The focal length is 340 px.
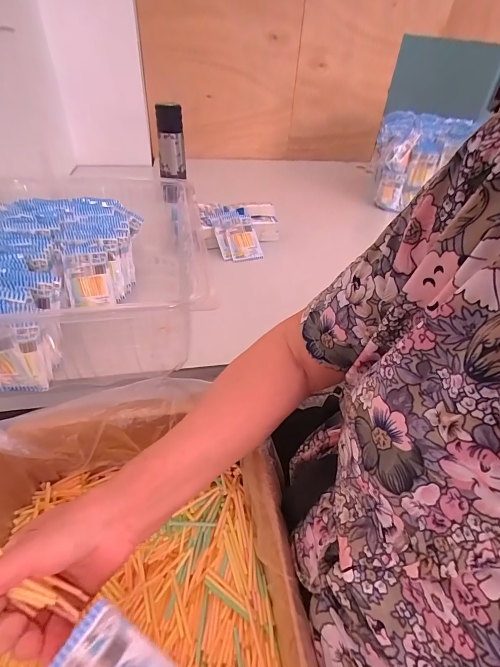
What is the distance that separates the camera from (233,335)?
179.1 cm

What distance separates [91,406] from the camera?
378 mm

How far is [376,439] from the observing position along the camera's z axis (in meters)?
0.227

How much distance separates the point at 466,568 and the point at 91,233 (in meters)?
0.597

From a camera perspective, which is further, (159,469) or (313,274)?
(313,274)

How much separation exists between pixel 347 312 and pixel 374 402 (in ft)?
0.252

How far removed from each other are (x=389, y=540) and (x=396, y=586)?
0.024 metres

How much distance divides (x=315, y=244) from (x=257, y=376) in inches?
57.70

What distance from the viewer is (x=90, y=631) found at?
0.215m

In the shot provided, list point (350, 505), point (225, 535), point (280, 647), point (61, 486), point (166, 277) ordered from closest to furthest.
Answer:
point (350, 505), point (280, 647), point (225, 535), point (61, 486), point (166, 277)

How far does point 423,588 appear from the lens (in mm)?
197

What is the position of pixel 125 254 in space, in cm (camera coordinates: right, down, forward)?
(-21.1, -13.3, 58.4)

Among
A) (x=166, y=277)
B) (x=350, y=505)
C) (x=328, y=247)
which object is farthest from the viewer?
(x=328, y=247)

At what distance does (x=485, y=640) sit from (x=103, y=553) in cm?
24.7

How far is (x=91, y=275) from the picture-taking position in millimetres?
533

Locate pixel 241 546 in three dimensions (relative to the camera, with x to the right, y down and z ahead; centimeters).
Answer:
(-0.9, 22.6, 36.4)

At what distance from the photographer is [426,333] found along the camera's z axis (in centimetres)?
20.3

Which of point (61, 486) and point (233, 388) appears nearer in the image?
point (233, 388)

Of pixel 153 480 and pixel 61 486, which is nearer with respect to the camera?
pixel 153 480

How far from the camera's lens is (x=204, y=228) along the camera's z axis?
0.716 meters

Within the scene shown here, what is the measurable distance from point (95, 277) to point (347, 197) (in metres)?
1.394

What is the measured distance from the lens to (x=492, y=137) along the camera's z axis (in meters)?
0.197

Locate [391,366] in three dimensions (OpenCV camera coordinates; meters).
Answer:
(0.093, 0.021, 0.225)
